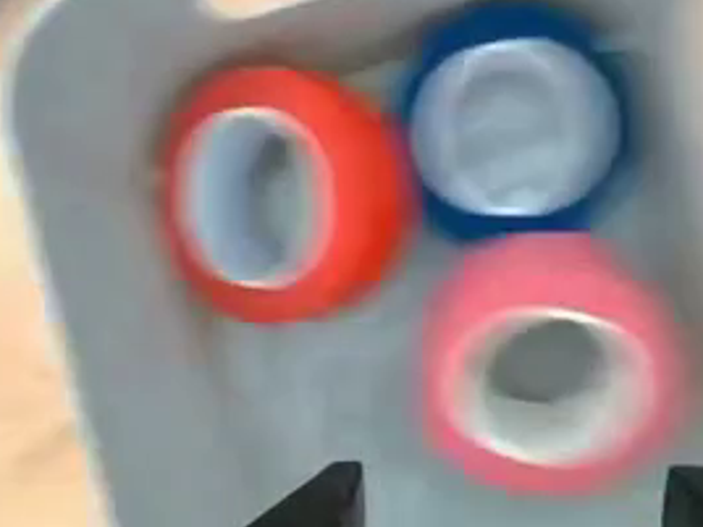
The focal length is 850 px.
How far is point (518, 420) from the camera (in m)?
0.208
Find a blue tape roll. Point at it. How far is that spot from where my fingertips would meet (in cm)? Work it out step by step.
Where the fingertips would meet: at (507, 490), depth ≈ 11.0 cm
Blue tape roll: at (518, 150), depth ≈ 21.0 cm
Ahead = object depth - fingertip depth = 21.0 - 11.0 = 10.0 cm
Right of the fingertips ≈ 1.2 cm
Down from the fingertips ≈ -6.6 cm
Distance = √(ahead² + right² + down²) = √(10.0² + 1.2² + (-6.6)²) = 12.0 cm
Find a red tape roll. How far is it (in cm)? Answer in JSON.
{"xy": [284, 205], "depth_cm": 23.2}
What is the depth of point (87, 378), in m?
0.163
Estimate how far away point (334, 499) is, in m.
0.094
